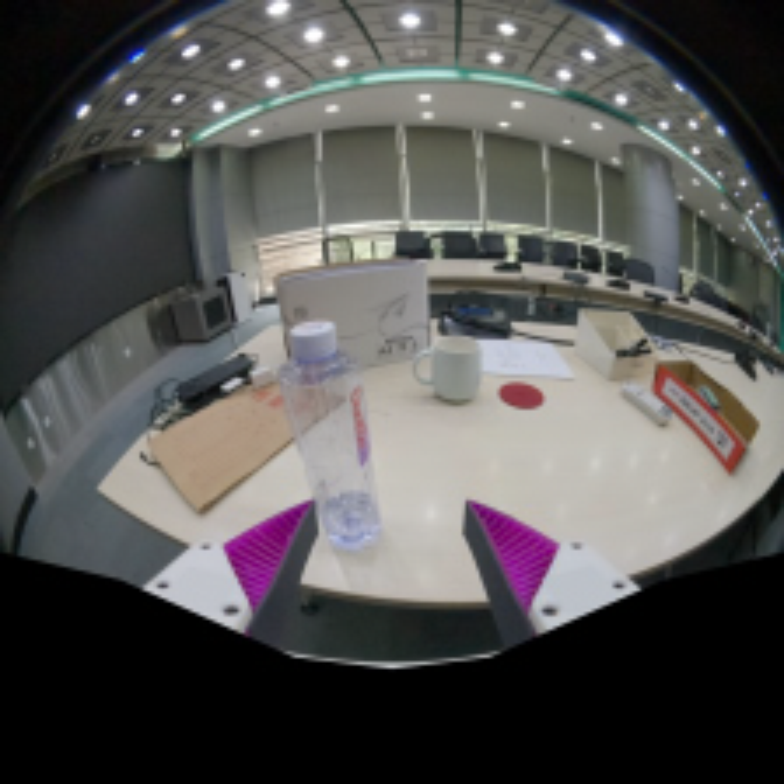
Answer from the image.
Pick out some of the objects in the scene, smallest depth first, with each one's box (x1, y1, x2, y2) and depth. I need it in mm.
clear plastic bottle: [276, 322, 382, 550]; 197 mm
white mug: [413, 336, 483, 402]; 490 mm
red round coaster: [500, 382, 546, 410]; 542 mm
black power strip: [178, 354, 252, 406]; 576 mm
white box: [276, 259, 430, 368]; 623 mm
white box: [574, 308, 654, 382]; 632 mm
white paper sheet: [480, 340, 574, 378]; 706 mm
white box: [220, 273, 252, 322]; 3777 mm
black office chair: [396, 231, 434, 259]; 4339 mm
black office chair: [441, 231, 480, 259]; 4381 mm
black office chair: [518, 234, 542, 262]; 4424 mm
black office chair: [550, 242, 578, 270]; 4495 mm
black office chair: [480, 231, 508, 259]; 4555 mm
black office chair: [606, 252, 626, 276]; 4596 mm
black office chair: [581, 245, 602, 273]; 4639 mm

